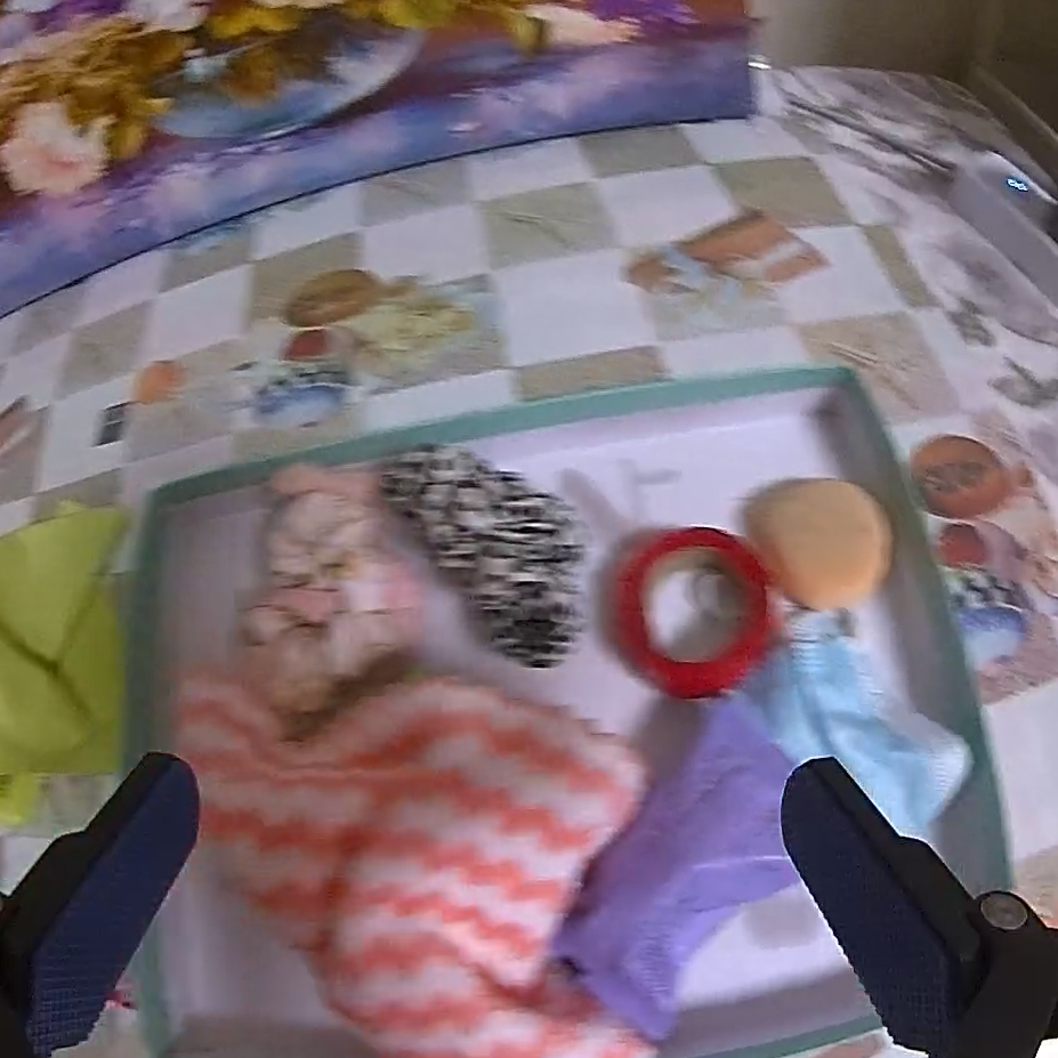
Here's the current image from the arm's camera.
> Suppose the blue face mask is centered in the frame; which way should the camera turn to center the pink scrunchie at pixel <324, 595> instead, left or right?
Left
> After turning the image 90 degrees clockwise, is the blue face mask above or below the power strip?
Above
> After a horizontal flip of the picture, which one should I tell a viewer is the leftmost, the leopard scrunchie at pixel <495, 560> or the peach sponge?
The peach sponge
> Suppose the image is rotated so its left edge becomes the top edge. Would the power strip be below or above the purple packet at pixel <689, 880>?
Below
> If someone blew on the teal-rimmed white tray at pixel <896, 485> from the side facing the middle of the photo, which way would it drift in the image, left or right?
Right
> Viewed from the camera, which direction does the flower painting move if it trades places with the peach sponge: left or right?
Right
